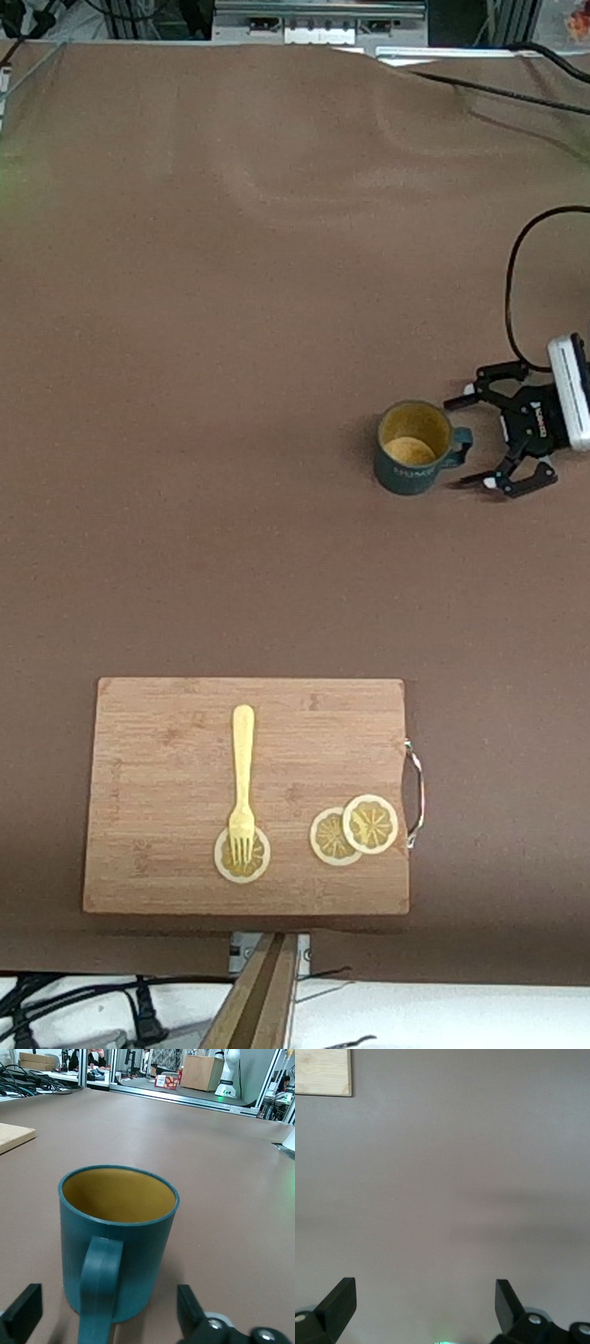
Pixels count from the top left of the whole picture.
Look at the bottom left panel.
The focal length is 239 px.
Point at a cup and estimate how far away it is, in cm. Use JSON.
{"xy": [118, 1240], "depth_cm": 13.0}
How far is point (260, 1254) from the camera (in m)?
0.27
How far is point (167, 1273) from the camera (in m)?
0.22
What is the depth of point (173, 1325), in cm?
17.9
